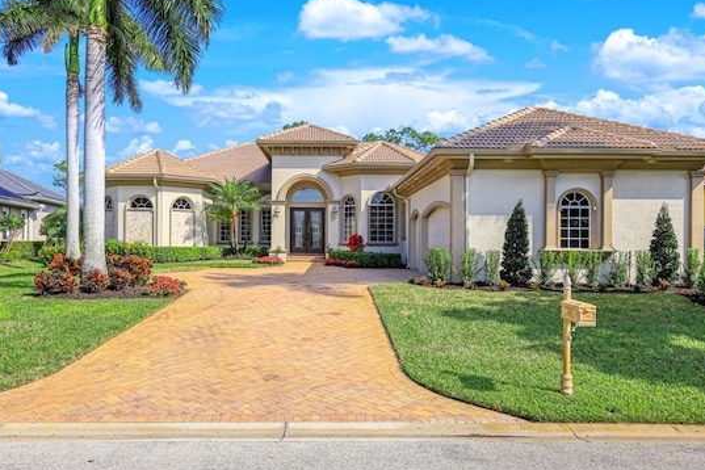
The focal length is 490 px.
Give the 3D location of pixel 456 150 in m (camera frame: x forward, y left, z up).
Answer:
(12.90, -2.68, 2.20)

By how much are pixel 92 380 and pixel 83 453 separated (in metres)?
2.06

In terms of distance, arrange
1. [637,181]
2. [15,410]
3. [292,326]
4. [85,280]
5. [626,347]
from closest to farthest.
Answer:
[15,410]
[626,347]
[292,326]
[85,280]
[637,181]

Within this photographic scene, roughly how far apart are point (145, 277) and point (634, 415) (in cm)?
1112

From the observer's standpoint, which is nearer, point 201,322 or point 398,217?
point 201,322

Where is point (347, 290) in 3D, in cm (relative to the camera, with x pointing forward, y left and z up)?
(1307, 15, -150)

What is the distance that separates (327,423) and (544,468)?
190 centimetres

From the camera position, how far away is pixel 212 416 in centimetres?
476

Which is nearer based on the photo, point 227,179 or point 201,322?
point 201,322

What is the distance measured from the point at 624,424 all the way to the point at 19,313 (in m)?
10.3

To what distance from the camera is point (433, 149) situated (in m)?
12.9

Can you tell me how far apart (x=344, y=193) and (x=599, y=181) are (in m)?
12.0

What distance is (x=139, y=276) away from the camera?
1235cm

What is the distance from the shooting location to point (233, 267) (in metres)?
20.1

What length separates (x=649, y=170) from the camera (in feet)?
45.5

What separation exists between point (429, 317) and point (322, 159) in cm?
1564

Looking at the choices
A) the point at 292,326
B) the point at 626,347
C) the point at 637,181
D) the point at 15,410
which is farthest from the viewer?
the point at 637,181

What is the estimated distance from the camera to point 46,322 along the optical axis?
28.0ft

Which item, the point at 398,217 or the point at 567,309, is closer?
the point at 567,309

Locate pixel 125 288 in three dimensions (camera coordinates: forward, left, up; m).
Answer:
(11.89, 5.69, -1.33)

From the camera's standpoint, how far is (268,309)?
33.7 feet

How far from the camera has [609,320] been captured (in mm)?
9185

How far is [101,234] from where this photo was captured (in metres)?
12.0
